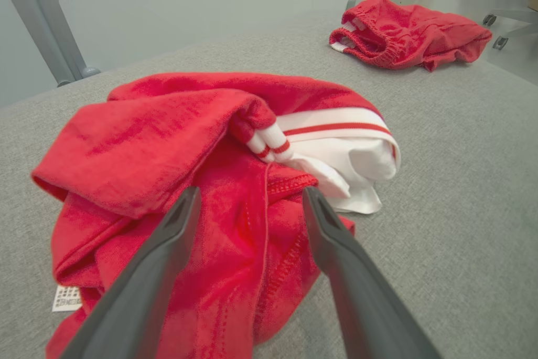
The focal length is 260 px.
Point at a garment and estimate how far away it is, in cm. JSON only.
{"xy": [400, 37], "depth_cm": 28.1}
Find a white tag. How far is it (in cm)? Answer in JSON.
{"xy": [67, 302], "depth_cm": 13.1}
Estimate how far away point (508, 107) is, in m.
0.273
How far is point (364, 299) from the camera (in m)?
0.064
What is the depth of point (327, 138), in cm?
13.9
